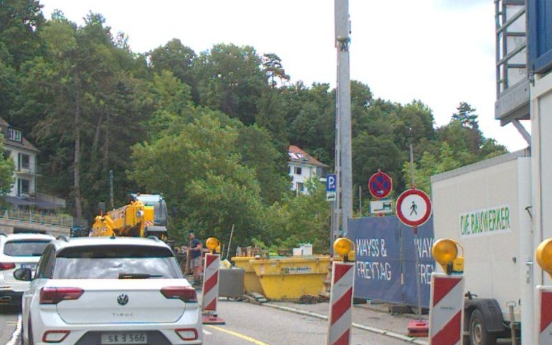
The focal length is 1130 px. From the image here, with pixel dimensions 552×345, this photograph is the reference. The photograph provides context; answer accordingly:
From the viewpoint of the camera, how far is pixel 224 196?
70.4m

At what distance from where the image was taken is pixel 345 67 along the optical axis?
111 ft

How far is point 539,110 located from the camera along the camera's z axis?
10359 millimetres

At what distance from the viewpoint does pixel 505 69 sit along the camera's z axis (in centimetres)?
1161

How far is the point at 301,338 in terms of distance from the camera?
18.1 meters

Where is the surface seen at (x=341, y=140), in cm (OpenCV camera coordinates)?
(194, -90, 3371)

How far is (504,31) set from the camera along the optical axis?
11682 mm

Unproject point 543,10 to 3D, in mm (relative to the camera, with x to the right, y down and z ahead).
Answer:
(2425, -1387, 10463)

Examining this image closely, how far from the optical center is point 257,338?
58.5ft

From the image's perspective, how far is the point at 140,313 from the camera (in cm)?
1073

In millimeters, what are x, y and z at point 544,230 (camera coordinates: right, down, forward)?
(2402, 494, 10237)

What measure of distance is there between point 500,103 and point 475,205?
13.9ft

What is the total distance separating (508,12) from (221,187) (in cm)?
5866

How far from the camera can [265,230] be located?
72647 mm

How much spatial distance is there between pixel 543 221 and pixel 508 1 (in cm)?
256
